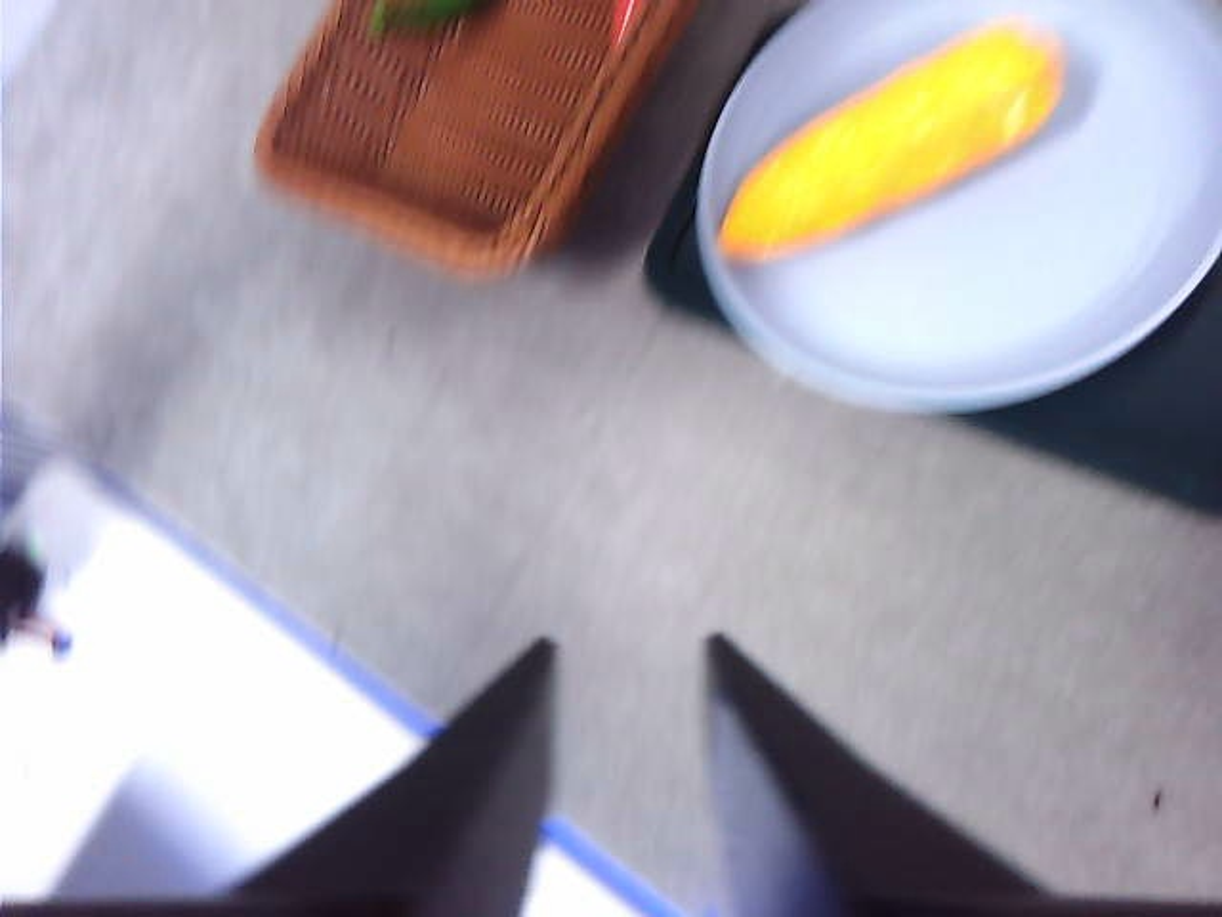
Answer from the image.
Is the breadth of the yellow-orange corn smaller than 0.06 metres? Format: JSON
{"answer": true}
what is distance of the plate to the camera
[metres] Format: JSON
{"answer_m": 0.341}
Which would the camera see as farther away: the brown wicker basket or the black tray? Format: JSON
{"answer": "brown wicker basket"}
